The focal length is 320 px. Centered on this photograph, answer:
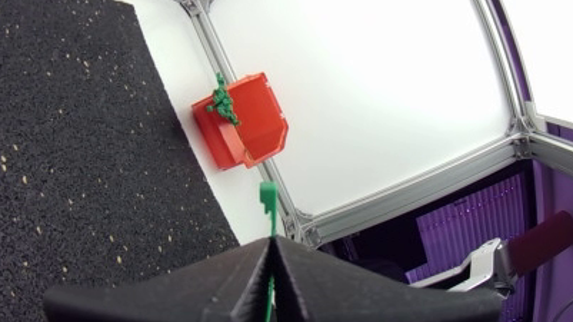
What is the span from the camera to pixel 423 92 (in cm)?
80.4

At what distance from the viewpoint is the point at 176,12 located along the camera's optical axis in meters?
0.679

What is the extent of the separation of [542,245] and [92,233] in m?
2.825

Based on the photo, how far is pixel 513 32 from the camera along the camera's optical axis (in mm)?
658

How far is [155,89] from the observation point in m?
0.430

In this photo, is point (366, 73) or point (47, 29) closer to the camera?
point (47, 29)

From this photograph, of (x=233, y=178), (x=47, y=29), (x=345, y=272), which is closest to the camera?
(x=345, y=272)

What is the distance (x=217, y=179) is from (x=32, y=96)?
0.387 meters

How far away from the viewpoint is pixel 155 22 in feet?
1.764

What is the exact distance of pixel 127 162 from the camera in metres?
0.315

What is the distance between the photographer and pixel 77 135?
0.825ft

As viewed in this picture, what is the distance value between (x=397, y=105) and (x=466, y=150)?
0.831ft

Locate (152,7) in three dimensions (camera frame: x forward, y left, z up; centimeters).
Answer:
(54.7, 26.1, 30.1)

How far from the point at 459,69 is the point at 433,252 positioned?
7.921ft

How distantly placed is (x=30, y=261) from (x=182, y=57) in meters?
0.530

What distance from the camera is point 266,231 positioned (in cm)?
71.8

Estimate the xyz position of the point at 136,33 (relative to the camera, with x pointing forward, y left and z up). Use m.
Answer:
(0.422, 0.223, 0.191)

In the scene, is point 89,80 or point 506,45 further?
point 506,45

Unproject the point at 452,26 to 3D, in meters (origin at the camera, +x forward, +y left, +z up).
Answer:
(0.748, -0.457, 0.363)

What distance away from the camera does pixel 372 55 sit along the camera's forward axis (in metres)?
0.793

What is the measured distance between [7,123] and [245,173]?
577mm

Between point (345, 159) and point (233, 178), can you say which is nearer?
point (233, 178)

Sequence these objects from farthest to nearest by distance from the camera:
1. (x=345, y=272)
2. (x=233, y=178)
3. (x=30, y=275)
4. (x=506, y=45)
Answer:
1. (x=506, y=45)
2. (x=233, y=178)
3. (x=30, y=275)
4. (x=345, y=272)
